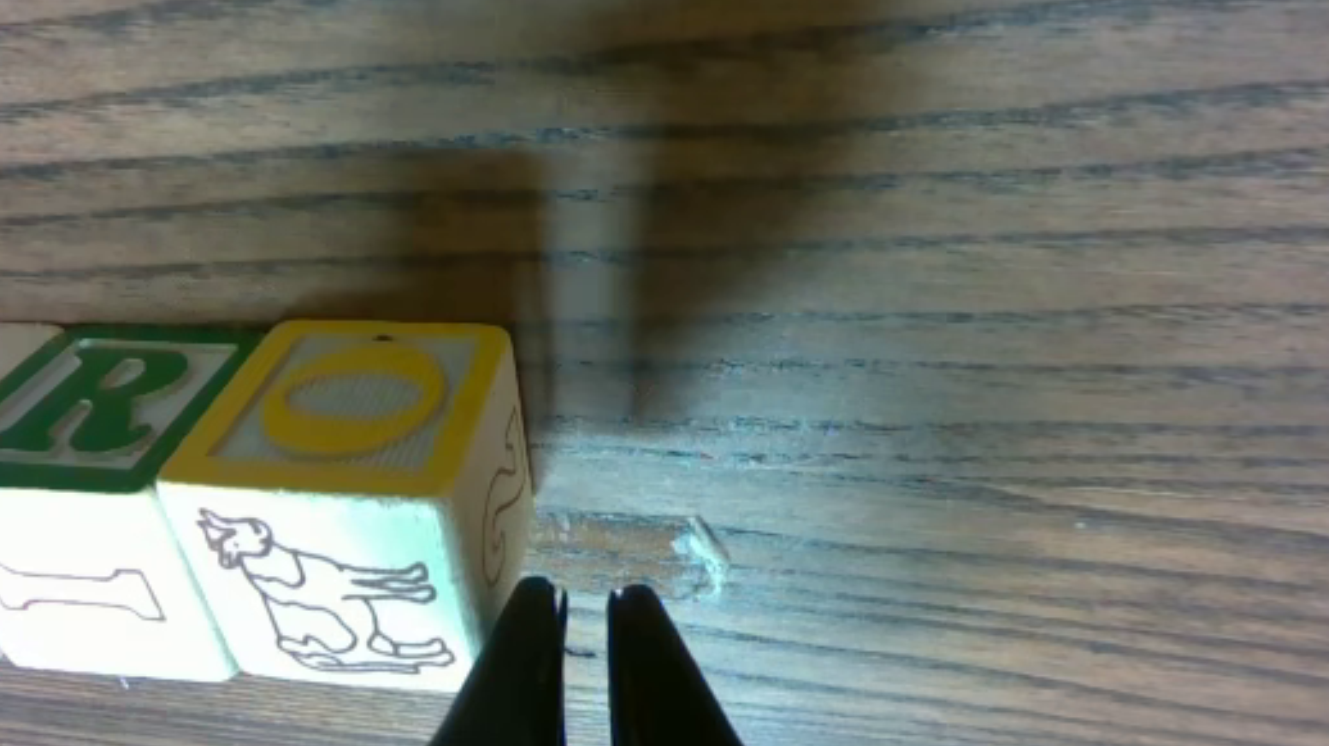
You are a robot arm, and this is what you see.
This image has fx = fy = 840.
- How wide is the yellow-faced cube where the fingers would close on it?
(a) 0.042 meters
(b) 0.069 meters
- a
- What's the 3D distance the brown animal drawing at (x=319, y=590) to the yellow-faced cube at (x=347, y=485)?
- 0.015 meters
